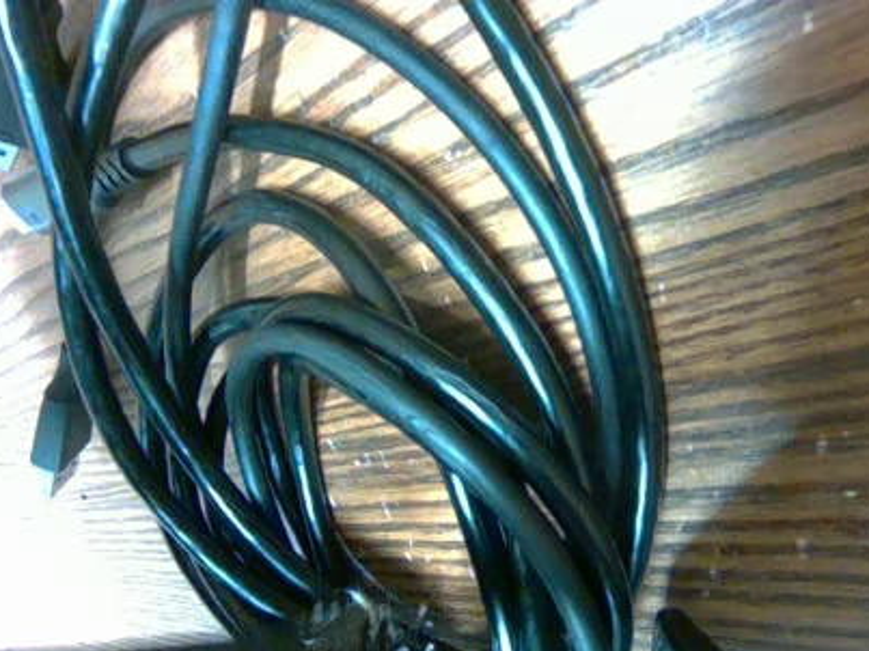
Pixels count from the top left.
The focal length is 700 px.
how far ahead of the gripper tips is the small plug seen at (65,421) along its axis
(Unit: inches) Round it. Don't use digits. three inches
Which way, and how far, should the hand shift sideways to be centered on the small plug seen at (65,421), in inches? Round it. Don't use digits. left by five inches
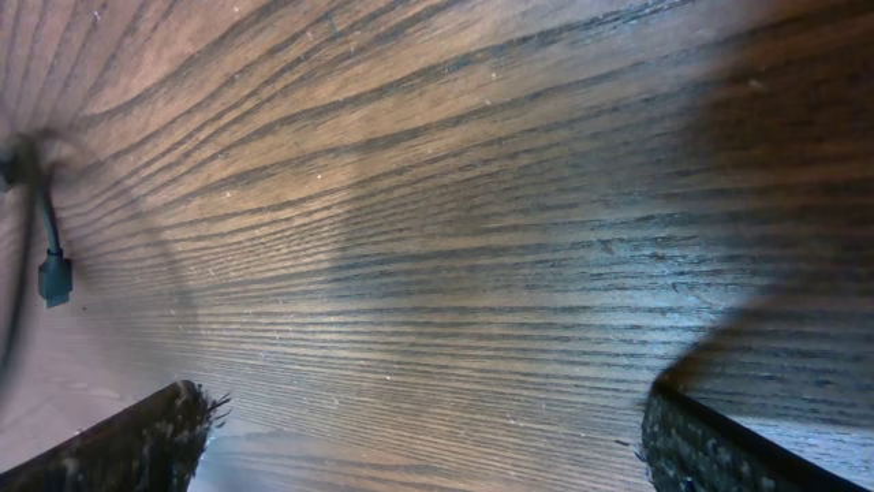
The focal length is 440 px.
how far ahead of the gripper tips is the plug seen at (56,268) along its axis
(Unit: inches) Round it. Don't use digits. six inches
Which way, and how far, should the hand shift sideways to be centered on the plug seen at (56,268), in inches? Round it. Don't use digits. left by nine inches
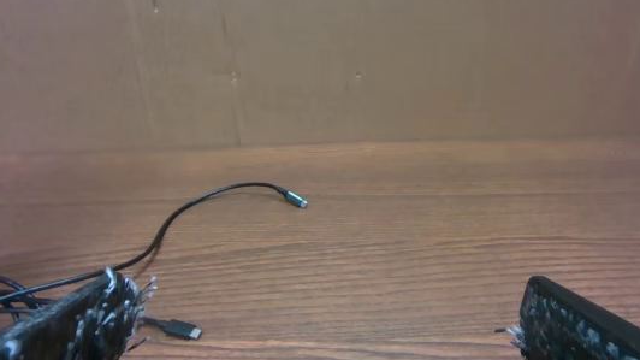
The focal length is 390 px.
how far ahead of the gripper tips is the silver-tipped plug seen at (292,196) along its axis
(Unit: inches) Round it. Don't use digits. thirteen inches
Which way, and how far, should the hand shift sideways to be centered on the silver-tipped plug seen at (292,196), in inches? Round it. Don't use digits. left by two inches
